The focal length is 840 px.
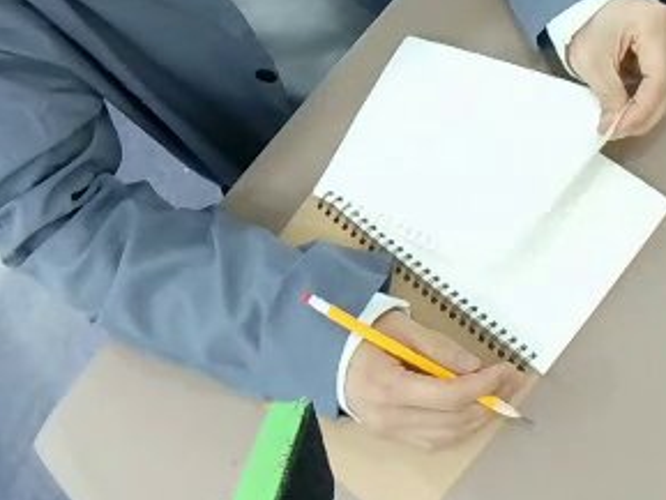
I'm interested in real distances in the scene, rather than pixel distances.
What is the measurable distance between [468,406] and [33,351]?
145.5cm

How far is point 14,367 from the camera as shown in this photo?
175.3cm

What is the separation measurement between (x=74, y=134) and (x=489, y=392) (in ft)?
1.11

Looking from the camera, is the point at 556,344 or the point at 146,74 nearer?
the point at 556,344

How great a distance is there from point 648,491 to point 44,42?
1.616ft

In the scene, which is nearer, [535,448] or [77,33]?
[535,448]

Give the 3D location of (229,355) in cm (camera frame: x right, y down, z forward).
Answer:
(-7.1, 7.2, 55.9)

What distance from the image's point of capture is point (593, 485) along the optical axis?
0.49 metres

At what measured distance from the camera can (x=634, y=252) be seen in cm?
51.2

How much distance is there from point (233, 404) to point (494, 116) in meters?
0.28

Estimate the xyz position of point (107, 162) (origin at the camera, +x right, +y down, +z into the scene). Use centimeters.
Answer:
(-17.2, -6.2, 61.5)

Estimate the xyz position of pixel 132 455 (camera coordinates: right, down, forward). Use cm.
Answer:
(-15.6, 15.8, 62.0)

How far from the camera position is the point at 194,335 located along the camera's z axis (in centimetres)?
56.6

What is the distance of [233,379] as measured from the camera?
57.3cm

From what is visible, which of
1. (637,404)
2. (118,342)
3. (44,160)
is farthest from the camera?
(118,342)

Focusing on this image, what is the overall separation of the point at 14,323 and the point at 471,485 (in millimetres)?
1486

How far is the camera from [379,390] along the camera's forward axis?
50.3cm

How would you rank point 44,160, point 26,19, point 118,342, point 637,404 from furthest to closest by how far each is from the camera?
point 118,342 → point 44,160 → point 26,19 → point 637,404

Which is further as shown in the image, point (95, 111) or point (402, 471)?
point (95, 111)

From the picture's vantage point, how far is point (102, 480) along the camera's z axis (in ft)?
2.05

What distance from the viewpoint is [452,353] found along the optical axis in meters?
0.53

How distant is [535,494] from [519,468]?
20 millimetres

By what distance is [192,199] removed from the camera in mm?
1681
